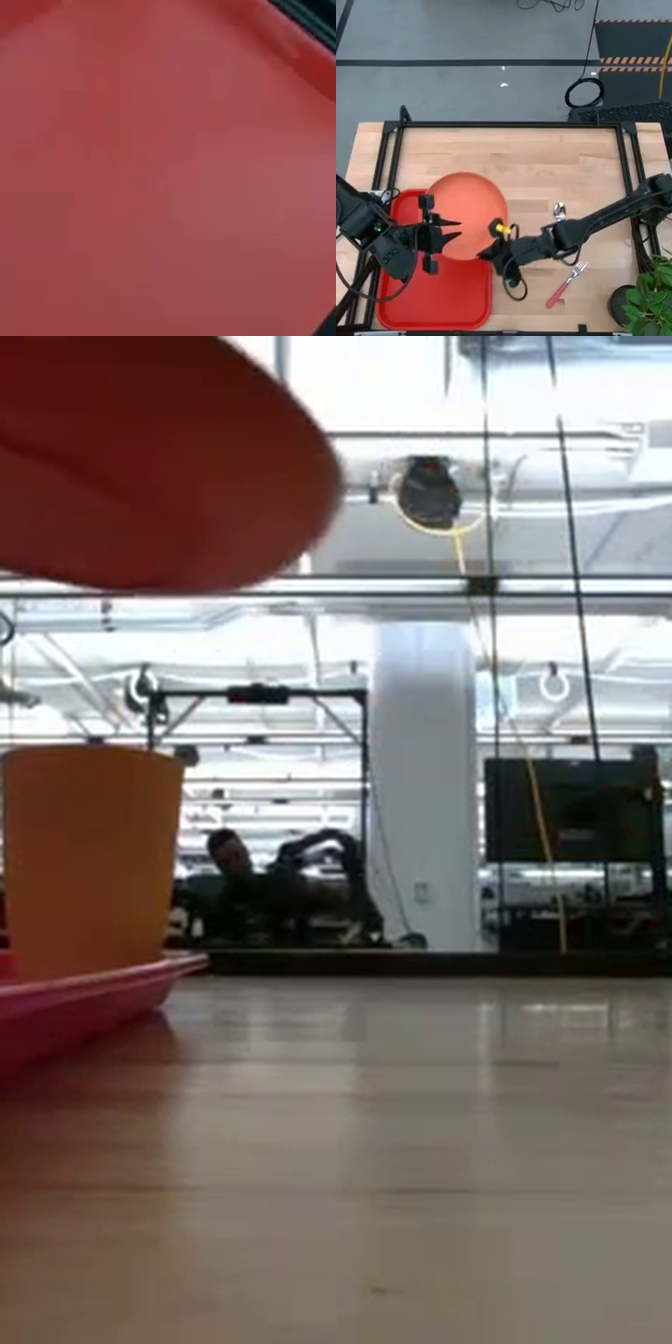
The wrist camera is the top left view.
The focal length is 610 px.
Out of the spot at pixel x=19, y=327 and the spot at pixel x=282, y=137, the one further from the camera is the spot at pixel x=282, y=137.
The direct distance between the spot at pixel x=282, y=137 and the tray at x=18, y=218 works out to 16.8 cm.
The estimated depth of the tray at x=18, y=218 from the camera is 28.7 cm.
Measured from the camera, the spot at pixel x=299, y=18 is 44.6 cm away.
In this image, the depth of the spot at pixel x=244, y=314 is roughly 29.7 cm.
